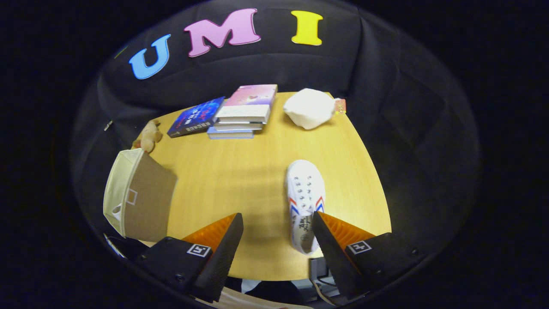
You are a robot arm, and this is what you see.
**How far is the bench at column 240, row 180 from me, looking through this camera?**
359 millimeters.

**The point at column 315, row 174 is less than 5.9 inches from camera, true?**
No.

